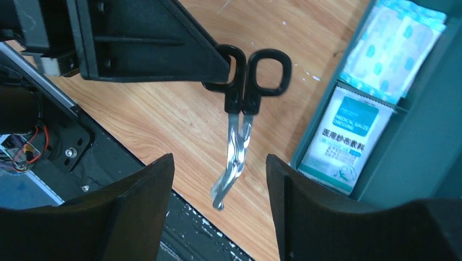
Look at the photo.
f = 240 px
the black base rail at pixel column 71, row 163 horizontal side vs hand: left
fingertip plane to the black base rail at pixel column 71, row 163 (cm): 8.2
